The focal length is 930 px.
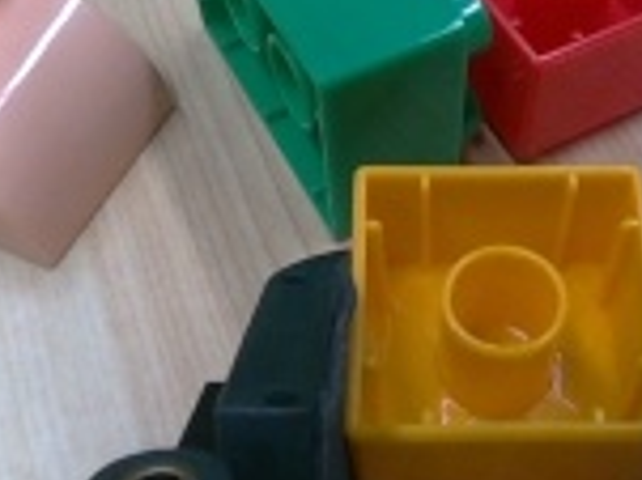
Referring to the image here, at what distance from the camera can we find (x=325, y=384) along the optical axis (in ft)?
0.22

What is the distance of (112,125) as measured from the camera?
0.13 metres

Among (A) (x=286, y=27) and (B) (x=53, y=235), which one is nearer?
(A) (x=286, y=27)

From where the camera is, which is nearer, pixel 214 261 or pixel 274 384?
pixel 274 384

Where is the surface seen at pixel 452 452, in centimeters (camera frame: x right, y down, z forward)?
(1.1, 1.8, 7.6)

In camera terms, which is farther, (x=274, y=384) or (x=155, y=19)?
(x=155, y=19)

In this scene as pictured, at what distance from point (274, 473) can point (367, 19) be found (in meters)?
0.05

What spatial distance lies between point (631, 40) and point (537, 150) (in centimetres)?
2.0

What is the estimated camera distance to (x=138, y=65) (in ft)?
0.44

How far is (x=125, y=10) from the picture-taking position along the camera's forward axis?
0.505ft

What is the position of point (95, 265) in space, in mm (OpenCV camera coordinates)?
(-30, 3, 128)

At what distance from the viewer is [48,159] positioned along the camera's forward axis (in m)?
0.12

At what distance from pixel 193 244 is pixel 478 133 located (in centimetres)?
4.4

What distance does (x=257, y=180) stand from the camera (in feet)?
0.44

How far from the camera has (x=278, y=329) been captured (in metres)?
0.08

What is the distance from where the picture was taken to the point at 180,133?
139 mm

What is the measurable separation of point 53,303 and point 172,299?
0.01 meters
